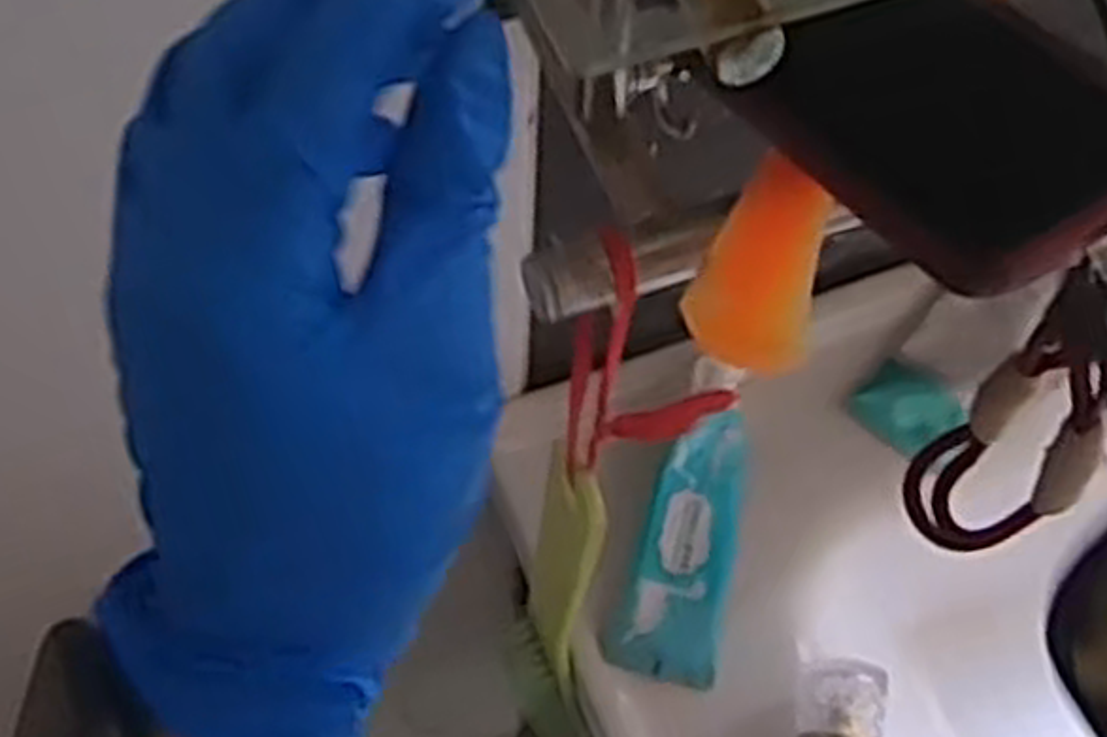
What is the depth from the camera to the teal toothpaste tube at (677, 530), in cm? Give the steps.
Edge pixels: (735, 403), (678, 685)
Actual size across the line of sight ≈ 12.6 cm
Size in pixels = √((735 − 678)² + (685 − 403)²) = 288 px
Focal length ≈ 1430 px
Distance from the camera = focal length × actual size ÷ size in pixels = 1430 × 12.6 ÷ 288 = 62.6 cm
